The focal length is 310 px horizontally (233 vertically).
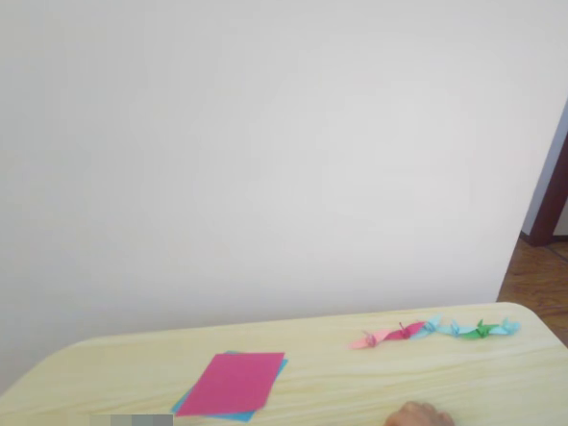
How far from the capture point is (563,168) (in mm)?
1538

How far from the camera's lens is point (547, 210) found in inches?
68.08

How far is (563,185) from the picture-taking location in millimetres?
1597

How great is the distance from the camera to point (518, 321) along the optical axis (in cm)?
47.4

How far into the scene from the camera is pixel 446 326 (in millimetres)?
503

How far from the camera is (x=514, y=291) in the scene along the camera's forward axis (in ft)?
4.533

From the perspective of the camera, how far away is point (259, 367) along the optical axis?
531mm

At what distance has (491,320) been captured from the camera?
19.23 inches

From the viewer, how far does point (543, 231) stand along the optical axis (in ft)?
5.989
